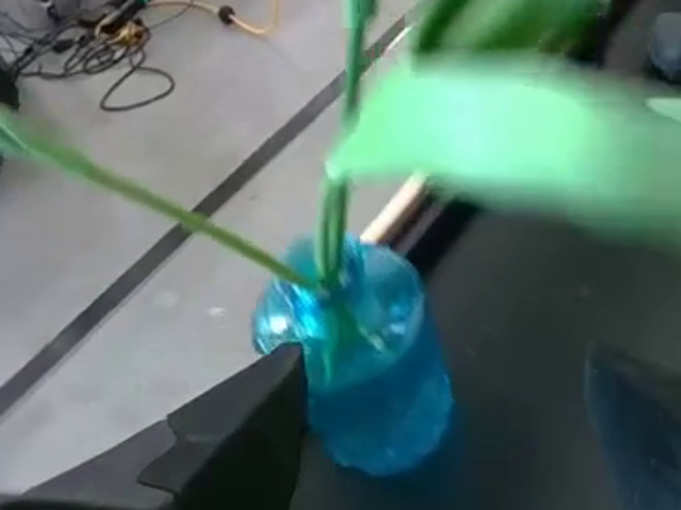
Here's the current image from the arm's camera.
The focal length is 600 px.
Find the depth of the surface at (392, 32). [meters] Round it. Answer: About 2.05 meters
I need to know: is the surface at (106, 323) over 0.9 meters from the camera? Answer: Yep
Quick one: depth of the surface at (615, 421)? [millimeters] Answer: About 89 millimeters
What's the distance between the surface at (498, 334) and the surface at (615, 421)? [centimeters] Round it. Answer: About 19 centimeters
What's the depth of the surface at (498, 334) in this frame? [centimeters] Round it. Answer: About 28 centimeters
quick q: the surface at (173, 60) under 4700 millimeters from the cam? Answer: Yep
